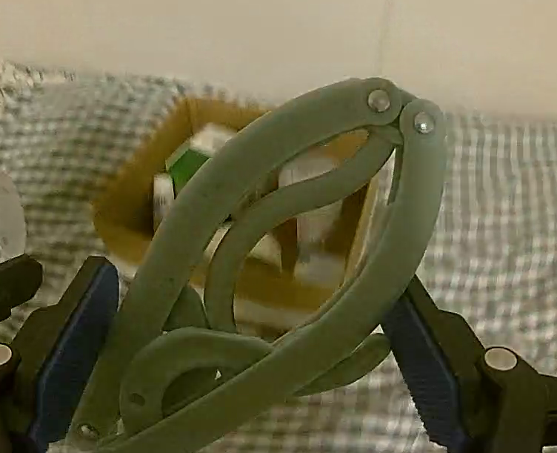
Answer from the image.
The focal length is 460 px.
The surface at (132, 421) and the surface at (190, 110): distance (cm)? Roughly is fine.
Roughly 42 centimeters in a straight line.
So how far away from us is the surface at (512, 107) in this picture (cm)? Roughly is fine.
Estimated at 58 centimeters.
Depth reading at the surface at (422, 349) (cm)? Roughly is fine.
Its depth is about 9 centimeters.
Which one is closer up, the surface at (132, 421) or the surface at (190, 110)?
The surface at (132, 421) is closer.
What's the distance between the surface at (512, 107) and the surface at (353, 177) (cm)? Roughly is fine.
roughly 58 centimeters
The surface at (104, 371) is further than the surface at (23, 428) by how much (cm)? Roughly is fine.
by 4 centimeters
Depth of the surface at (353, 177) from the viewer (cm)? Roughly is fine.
Looks like 11 centimeters.
